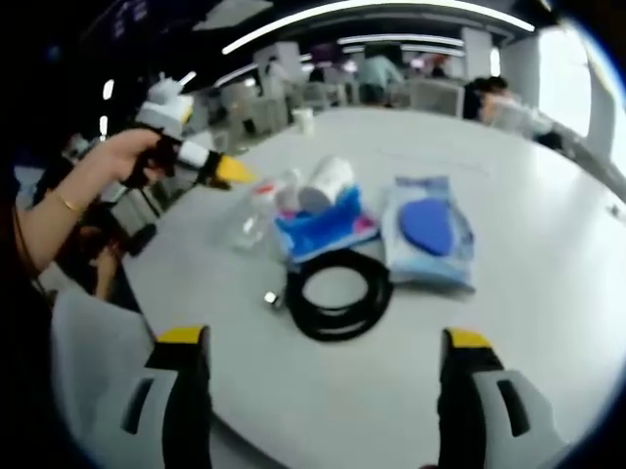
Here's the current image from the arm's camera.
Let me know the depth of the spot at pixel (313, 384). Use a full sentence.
Measured from the camera, the spot at pixel (313, 384) is 15.2 cm away.

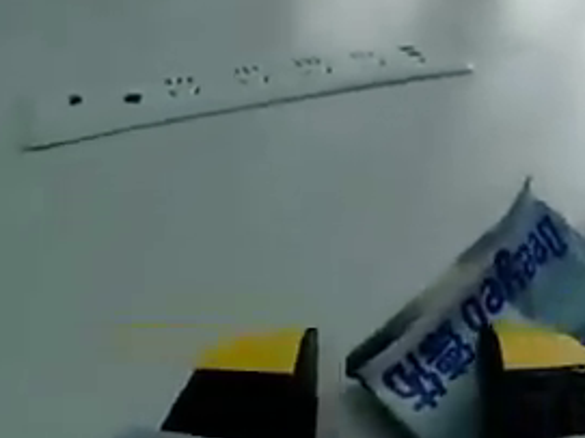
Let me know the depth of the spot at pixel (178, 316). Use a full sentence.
Measured from the camera, the spot at pixel (178, 316) is 13.9 cm away.

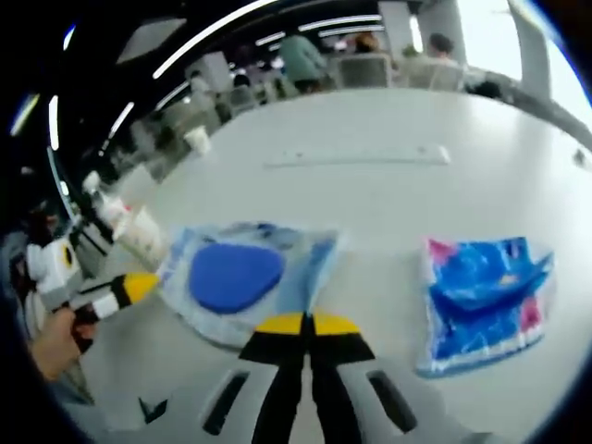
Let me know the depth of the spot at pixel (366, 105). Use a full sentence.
Measured from the camera, the spot at pixel (366, 105) is 44.2 cm away.

